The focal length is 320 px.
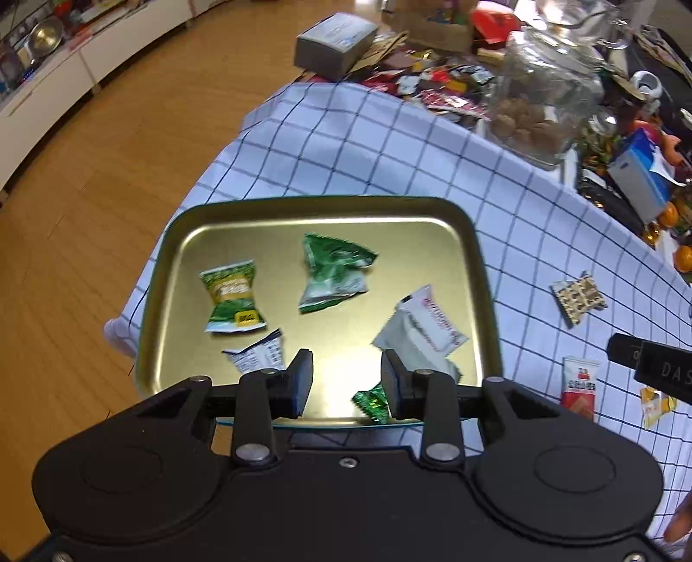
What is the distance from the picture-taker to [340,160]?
32.9 cm

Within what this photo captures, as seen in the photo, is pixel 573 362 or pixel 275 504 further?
pixel 573 362

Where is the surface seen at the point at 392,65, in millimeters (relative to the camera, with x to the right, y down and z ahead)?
(61, -308, 383)

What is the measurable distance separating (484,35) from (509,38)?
0.541 feet

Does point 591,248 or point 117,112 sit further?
point 117,112

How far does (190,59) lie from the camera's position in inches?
42.04

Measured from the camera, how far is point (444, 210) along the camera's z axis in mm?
312

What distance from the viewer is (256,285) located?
0.297m

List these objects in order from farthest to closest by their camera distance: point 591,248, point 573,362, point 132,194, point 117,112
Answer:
point 117,112 → point 132,194 → point 591,248 → point 573,362

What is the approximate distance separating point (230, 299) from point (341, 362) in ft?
0.359

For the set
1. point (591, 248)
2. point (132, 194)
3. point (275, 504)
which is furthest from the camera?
point (132, 194)

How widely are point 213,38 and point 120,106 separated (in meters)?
0.597

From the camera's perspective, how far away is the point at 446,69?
38.7 centimetres

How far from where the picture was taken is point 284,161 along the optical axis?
1.116ft

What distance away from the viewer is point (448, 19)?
1.283ft

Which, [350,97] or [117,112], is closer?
[350,97]

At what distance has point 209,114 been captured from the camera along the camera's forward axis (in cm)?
86.4

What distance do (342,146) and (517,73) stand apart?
9.07 inches

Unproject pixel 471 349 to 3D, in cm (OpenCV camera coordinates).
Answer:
(11.1, 6.1, 27.4)

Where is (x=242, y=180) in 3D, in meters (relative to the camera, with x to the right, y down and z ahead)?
(-0.123, -0.118, 0.347)

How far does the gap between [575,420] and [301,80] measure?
47.2 centimetres

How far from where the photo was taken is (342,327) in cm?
28.3

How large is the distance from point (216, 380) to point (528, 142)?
1.505ft
